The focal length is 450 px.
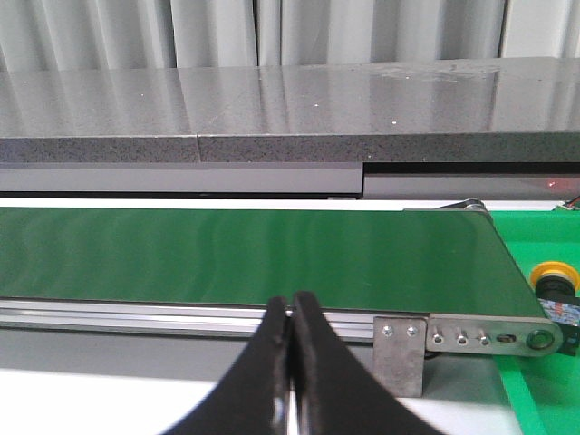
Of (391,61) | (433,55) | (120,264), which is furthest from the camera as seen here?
(391,61)

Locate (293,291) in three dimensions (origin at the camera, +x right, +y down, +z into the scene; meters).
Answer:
(0.004, 0.061, 0.324)

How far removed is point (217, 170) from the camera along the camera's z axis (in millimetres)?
635

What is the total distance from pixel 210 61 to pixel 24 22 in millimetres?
517

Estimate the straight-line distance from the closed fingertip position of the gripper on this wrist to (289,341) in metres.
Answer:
0.028

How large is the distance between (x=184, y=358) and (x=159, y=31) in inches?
40.58

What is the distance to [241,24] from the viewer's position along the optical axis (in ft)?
3.727

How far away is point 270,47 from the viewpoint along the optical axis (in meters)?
1.154

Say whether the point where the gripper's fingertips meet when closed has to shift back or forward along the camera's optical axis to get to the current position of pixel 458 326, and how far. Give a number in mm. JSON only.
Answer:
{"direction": "forward", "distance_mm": 171}

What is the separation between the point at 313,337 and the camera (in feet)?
0.293

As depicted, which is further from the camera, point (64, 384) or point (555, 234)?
point (555, 234)

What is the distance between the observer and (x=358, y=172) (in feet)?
2.012

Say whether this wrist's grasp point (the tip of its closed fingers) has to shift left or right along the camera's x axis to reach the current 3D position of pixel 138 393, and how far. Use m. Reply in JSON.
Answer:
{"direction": "left", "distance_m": 0.115}

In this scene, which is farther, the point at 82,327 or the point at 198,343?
the point at 198,343

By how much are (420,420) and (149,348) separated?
35.5 cm

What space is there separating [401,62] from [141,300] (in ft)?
3.340

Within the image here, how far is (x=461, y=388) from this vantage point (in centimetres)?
32.5

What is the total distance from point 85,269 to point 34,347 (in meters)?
0.092

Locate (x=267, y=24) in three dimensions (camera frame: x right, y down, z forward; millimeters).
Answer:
(-49, -459, 1131)

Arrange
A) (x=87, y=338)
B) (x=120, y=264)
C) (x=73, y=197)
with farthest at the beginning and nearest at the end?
(x=73, y=197) > (x=87, y=338) > (x=120, y=264)

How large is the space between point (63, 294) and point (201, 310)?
4.24 inches

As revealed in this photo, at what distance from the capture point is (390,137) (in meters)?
0.572

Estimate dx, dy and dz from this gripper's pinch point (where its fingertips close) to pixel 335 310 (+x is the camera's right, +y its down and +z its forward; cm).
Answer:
(3.0, 3.9, 18.8)

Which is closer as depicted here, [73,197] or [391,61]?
[73,197]

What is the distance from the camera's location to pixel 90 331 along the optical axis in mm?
363

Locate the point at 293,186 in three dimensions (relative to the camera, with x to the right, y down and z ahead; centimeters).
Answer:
(0.9, -3.0, 63.5)

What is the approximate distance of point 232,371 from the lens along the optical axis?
7.9 centimetres
